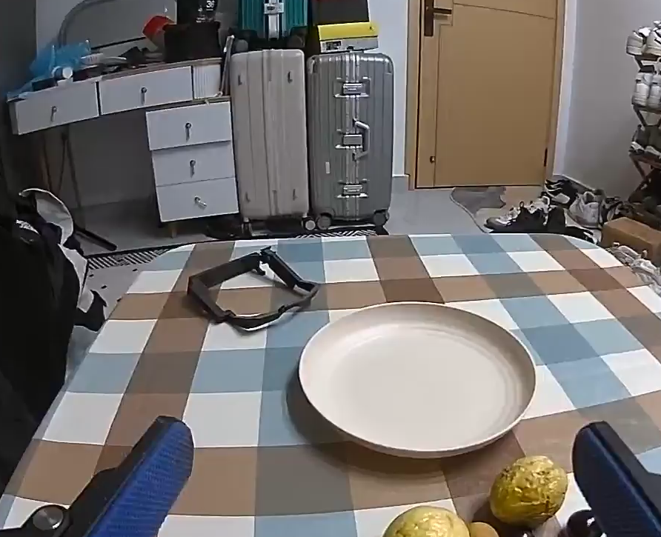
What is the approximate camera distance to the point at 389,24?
2.04 m

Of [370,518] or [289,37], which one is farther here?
[289,37]

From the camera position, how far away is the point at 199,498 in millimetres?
275

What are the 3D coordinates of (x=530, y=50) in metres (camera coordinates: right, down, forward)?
(1.086, -1.243, 2.171)

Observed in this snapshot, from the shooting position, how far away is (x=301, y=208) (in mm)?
1890

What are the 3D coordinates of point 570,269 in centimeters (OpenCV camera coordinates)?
(32.7, -0.2, 56.5)

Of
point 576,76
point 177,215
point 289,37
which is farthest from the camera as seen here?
point 576,76

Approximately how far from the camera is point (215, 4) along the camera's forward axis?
1.56m

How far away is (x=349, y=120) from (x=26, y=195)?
122.3cm

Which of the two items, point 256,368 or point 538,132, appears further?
point 538,132

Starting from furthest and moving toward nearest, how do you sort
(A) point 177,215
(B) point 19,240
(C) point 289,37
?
1. (A) point 177,215
2. (C) point 289,37
3. (B) point 19,240

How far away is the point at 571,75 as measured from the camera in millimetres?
2235

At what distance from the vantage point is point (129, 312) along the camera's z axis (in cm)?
50.5

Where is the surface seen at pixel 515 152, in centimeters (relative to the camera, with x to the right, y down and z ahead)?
(105.8, -68.5, 243.8)

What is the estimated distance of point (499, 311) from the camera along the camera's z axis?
1.562ft

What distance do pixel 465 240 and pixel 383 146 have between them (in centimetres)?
123.7

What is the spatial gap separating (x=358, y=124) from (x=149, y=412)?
1576 mm

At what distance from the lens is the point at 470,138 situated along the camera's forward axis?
7.768 feet

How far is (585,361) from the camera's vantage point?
0.39m

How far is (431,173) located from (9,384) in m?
2.27

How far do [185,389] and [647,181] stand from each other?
1.97 meters

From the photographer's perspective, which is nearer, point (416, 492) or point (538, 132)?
point (416, 492)

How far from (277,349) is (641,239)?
4.892ft
